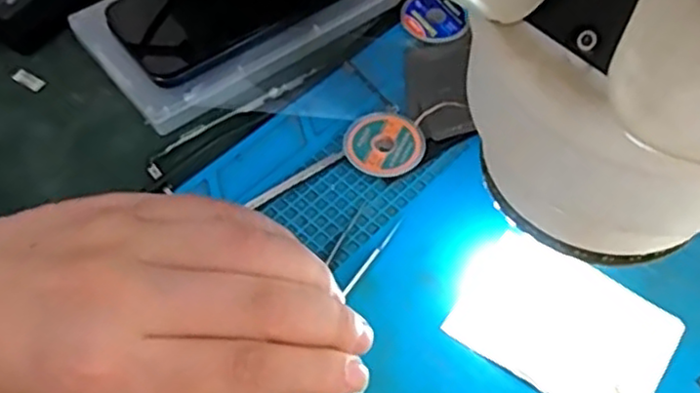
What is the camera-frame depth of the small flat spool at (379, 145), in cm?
40.2
